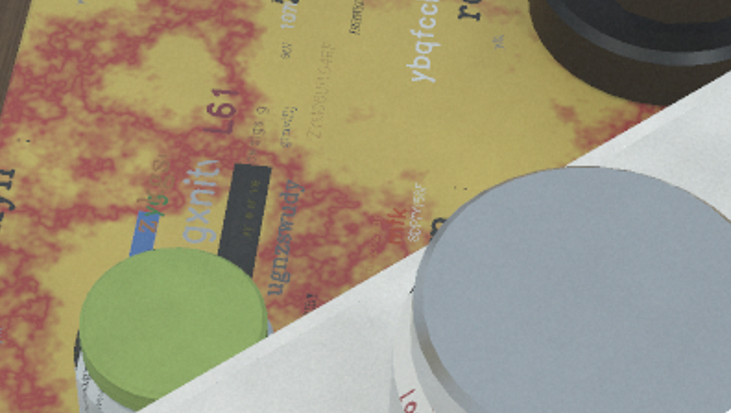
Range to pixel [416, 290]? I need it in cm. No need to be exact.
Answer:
Approximately 50 cm.
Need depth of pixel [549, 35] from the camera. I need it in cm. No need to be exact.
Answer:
Approximately 113 cm.
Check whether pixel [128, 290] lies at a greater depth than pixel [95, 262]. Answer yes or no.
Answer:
No.
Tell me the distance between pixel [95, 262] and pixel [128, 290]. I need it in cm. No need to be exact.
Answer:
Approximately 14 cm.
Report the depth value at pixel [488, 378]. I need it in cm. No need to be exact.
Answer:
Approximately 48 cm.
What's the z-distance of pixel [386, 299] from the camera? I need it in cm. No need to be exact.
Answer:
Approximately 62 cm.
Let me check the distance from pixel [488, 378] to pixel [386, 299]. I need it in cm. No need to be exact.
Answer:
Approximately 13 cm.
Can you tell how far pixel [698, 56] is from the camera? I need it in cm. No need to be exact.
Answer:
Approximately 110 cm.
